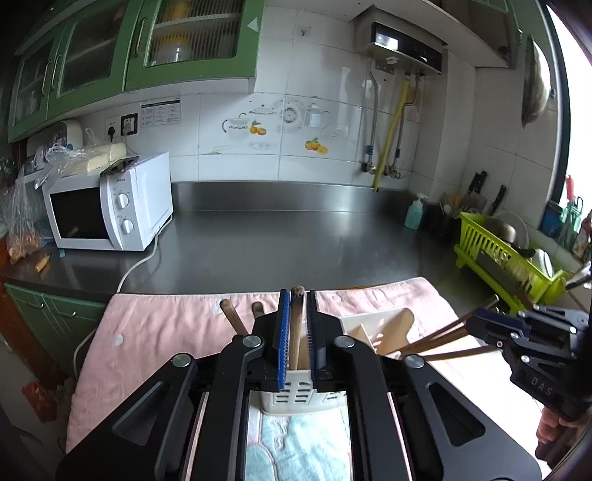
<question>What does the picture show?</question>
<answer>A kitchen with green cabinets, a metal counter and a microwave, with black gripper arms in front of a white holder of wooden utensils.</answer>
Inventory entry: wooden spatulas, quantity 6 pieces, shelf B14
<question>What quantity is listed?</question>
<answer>6 pieces</answer>
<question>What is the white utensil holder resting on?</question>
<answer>A cloth-covered table</answer>
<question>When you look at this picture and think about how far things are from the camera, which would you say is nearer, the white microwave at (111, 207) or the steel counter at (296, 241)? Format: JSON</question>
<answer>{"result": "white microwave"}</answer>
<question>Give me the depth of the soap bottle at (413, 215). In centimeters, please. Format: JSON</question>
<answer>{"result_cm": 92.1}</answer>
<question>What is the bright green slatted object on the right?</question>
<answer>It is a dish rack.</answer>
